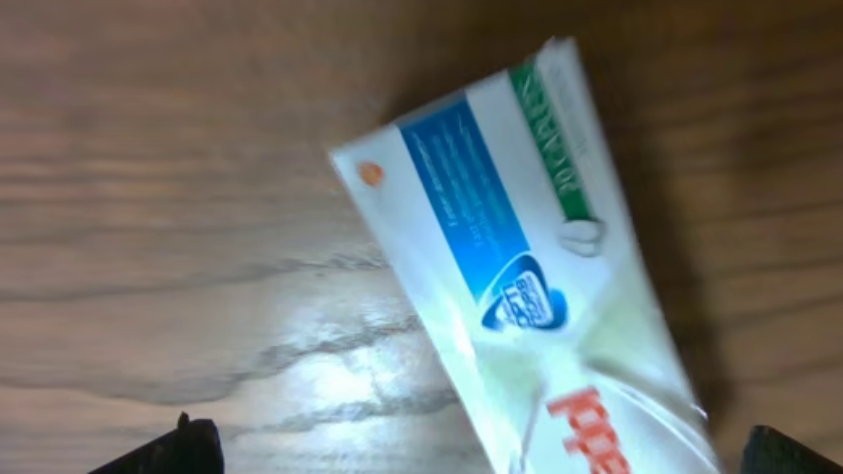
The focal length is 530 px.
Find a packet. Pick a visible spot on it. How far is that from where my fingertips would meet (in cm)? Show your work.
Where the fingertips would meet: pixel (477, 465), depth: about 9.5 cm
Packet: pixel (481, 178), depth: about 10.1 cm
Forward = object depth - fingertip depth = 10.1 - 9.5 = 0.6 cm
Right of the fingertips: about 0.1 cm
Down from the fingertips: about -5.3 cm
Distance = sqrt(forward^2 + right^2 + down^2) = sqrt(0.6^2 + 0.1^2 + (-5.3)^2) = 5.3 cm
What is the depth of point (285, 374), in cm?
15.5
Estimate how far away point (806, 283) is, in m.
0.131
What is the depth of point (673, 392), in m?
0.114
